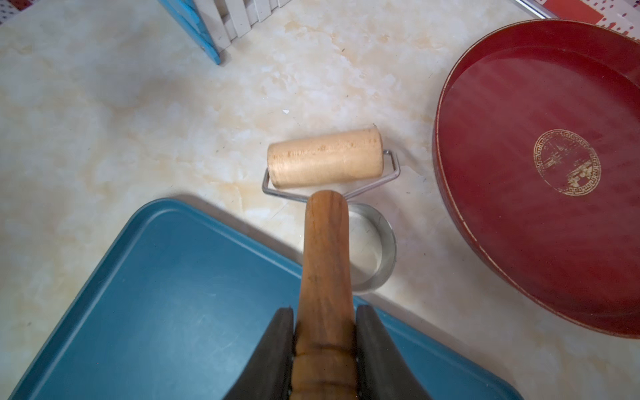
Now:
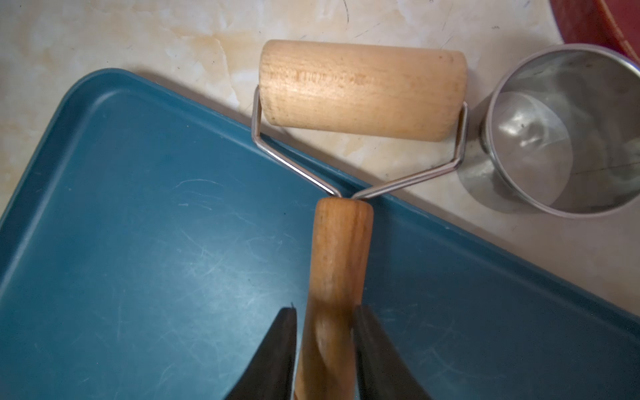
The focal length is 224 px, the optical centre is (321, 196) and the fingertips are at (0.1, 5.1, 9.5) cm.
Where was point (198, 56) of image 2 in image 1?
[221, 197]
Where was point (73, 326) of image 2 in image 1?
out of view
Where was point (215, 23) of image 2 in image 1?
[235, 175]
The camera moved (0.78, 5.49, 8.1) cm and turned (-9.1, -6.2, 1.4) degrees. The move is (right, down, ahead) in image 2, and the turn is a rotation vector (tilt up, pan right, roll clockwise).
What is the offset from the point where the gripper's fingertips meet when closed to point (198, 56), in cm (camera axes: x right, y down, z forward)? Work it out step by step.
Same point in image 1: (221, 197)
Lens distortion: small, but non-square pixels can throw off triangulation
Depth ≈ 15.3 cm
Right of the camera ≈ -8.5 cm
Down from the camera ≈ -8.9 cm
Offset = (right, down, depth) - fingertips = (-8.5, -8.9, 15.3) - (0.1, 5.1, 9.5) = (-8.6, -14.0, 5.8) cm
Between the fingers? no
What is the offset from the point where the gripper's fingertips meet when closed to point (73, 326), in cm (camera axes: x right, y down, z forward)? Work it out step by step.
Same point in image 1: out of view, so can't triangulate
Depth ≈ 14.0 cm
Right of the camera ≈ -15.6 cm
Down from the camera ≈ 7.6 cm
Offset = (right, down, depth) - fingertips = (-15.6, 7.6, 14.0) - (0.1, 5.1, 9.5) = (-15.7, 2.5, 4.5) cm
Between the fingers? no
